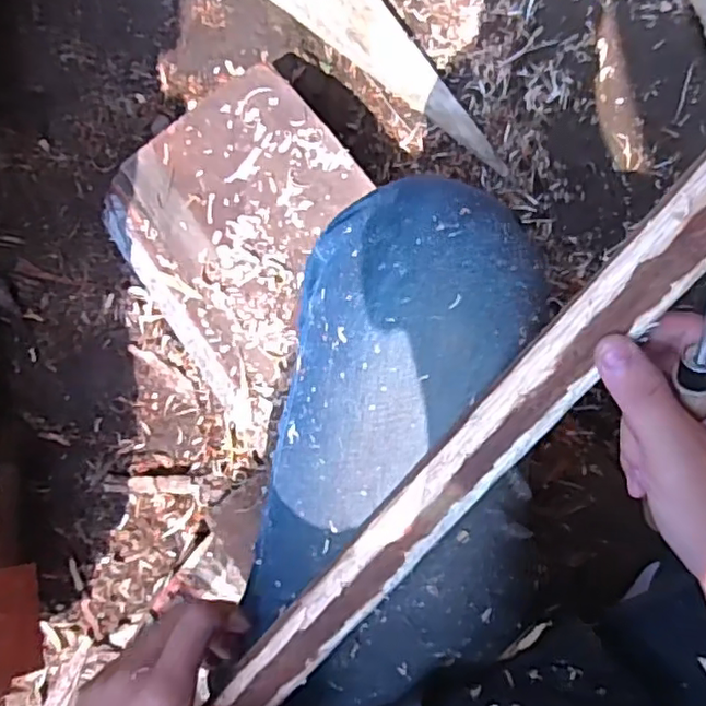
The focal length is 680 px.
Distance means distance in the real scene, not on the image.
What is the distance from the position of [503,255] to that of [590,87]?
76.3 centimetres

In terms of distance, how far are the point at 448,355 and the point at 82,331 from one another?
32.19 inches

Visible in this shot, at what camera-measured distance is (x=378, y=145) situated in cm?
103.1

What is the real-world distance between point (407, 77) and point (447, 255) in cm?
80.0

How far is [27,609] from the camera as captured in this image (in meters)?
0.830

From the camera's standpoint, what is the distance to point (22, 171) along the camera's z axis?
1.027 metres

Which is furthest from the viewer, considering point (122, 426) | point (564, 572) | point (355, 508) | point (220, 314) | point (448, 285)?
point (122, 426)

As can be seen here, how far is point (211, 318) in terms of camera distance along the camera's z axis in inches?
34.36

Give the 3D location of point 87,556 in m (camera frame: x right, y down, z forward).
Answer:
(-0.346, 0.268, 0.950)

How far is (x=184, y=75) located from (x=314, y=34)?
206 millimetres

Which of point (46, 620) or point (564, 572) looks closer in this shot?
point (564, 572)

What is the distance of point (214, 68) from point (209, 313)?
409 mm

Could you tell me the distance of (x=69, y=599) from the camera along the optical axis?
0.940 metres

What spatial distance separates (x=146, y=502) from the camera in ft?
3.099

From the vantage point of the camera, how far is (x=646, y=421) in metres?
0.251

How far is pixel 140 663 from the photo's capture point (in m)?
0.369

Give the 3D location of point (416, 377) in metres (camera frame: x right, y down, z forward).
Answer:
(0.030, 0.011, 0.300)

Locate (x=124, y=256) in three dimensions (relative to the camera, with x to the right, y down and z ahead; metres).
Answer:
(-0.318, -0.139, 0.987)

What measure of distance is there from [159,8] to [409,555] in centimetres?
102.0

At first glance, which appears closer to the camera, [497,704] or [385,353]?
[385,353]

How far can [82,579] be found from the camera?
94.5 cm

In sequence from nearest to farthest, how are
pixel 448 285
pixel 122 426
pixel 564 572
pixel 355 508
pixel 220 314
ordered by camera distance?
1. pixel 448 285
2. pixel 355 508
3. pixel 564 572
4. pixel 220 314
5. pixel 122 426

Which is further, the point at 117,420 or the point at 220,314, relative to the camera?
the point at 117,420
